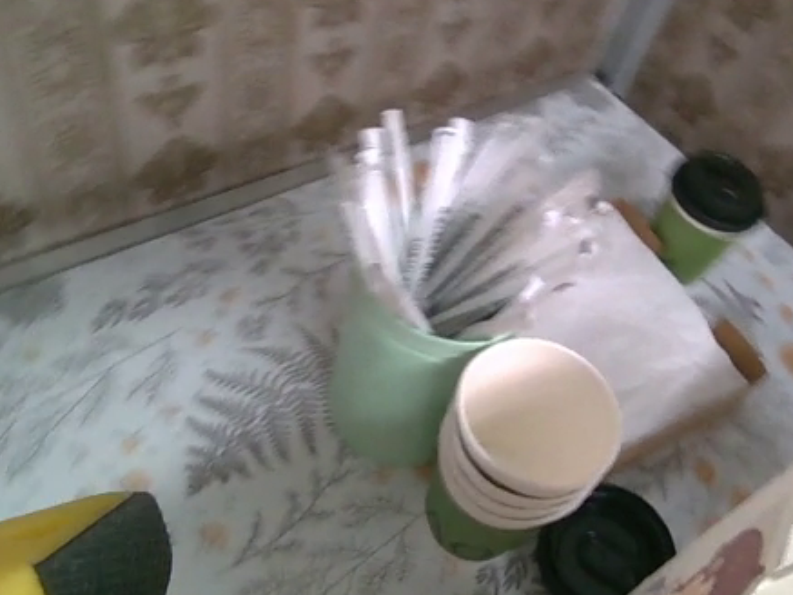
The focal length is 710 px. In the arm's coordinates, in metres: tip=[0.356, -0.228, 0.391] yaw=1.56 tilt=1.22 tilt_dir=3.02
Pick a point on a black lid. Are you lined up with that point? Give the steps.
Black lid: at (596, 554)
Going straight down, the gripper lands: below the image
Error right in the image ≈ 0.159 m
Error up in the image ≈ 0.142 m
Image right, in the arm's axes = (cos(yaw), sin(yaw)) = (cos(1.56), sin(1.56)) = (0.011, 1.000)
Image up, in the arm's axes = (-sin(yaw), cos(yaw)) = (-1.000, 0.011)
Move = error right * image right + error up * image up = 0.159 * (0.011, 1.000) + 0.142 * (-1.000, 0.011) = (-0.140, 0.161) m
Goal = tip + move = (0.356, -0.228) + (-0.140, 0.161) = (0.216, -0.067) m
Length of the move = sqrt((-0.140)^2 + 0.161^2) = 0.213 m
Lined up (within 0.02 m)? 0.213 >= 0.02, so no
